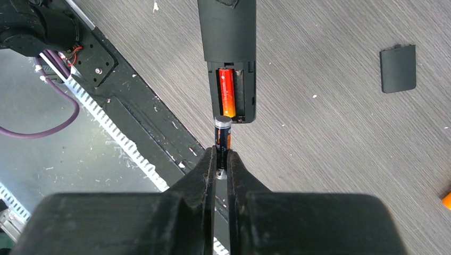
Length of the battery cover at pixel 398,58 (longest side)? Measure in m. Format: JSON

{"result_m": 0.059}

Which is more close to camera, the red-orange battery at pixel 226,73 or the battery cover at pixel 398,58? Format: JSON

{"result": "red-orange battery"}

